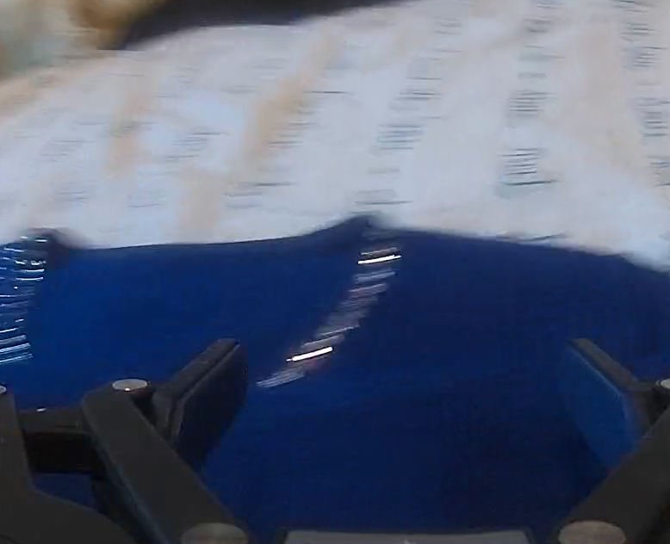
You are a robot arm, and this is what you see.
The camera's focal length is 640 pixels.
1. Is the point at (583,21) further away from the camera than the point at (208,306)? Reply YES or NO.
YES
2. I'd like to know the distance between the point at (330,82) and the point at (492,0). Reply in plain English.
The direct distance between the point at (330,82) and the point at (492,0) works out to 15.9 cm.
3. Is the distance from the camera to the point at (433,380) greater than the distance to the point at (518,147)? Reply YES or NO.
NO
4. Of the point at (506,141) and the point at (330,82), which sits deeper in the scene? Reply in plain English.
Between the point at (506,141) and the point at (330,82), the object deeper in the scene is the point at (330,82).
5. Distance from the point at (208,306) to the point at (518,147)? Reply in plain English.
The distance separating the point at (518,147) and the point at (208,306) is roughly 15.8 cm.
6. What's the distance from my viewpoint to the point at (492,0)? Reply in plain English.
In camera coordinates, the point at (492,0) has a depth of 45.1 cm.
